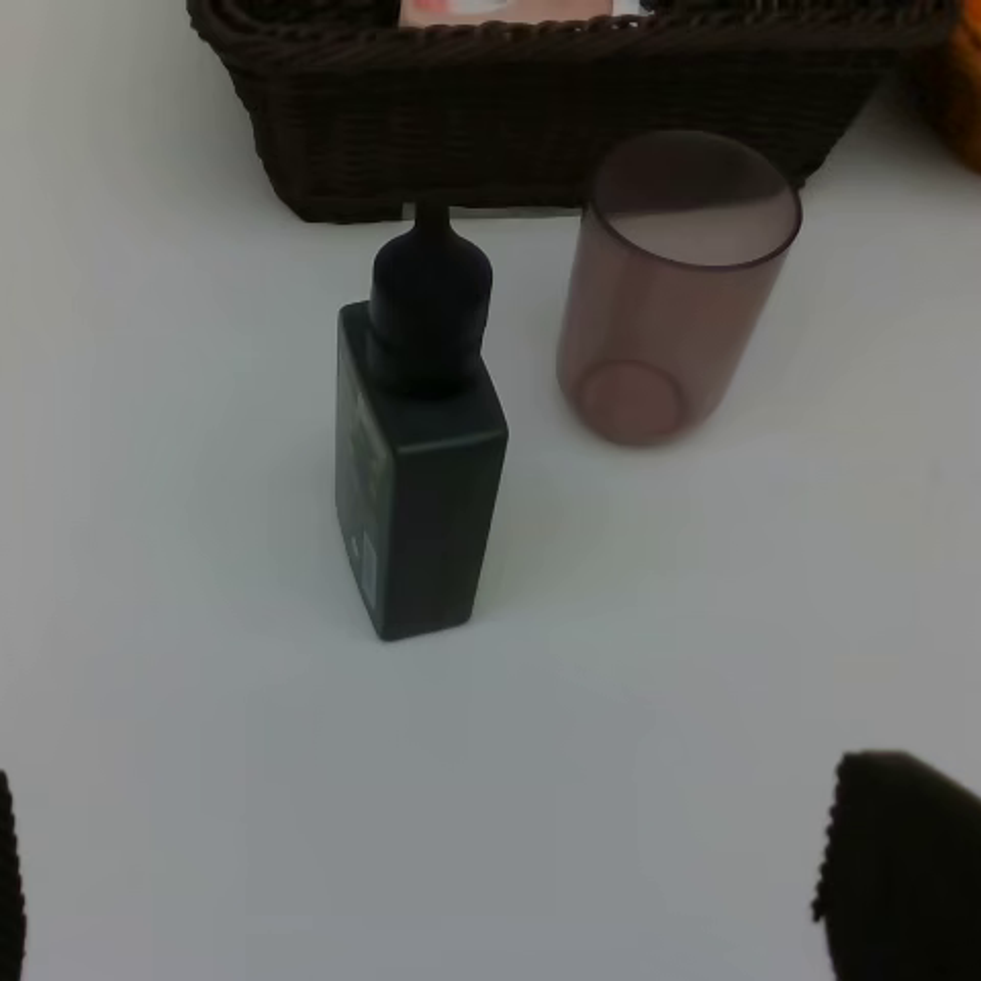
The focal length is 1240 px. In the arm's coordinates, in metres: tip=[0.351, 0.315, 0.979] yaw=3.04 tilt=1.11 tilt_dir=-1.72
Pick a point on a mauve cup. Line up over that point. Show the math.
Mauve cup: at (691, 219)
Going straight down, the gripper lands: below the image
Gap right in the image ≈ 0.113 m
Gap up in the image ≈ 0.281 m
Image right, in the arm's axes = (cos(yaw), sin(yaw)) = (cos(3.04), sin(3.04)) = (-0.995, 0.101)
Image up, in the arm's axes = (-sin(yaw), cos(yaw)) = (-0.101, -0.995)
Move = gap right * image right + gap up * image up = 0.113 * (-0.995, 0.101) + 0.281 * (-0.101, -0.995) = (-0.141, -0.268) m
Target = tip + move = (0.351, 0.315) + (-0.141, -0.268) = (0.210, 0.047) m
Length of the move = sqrt((-0.141)^2 + (-0.268)^2) = 0.303 m
Lined up already (within 0.02 m)? 0.303 >= 0.02, so no
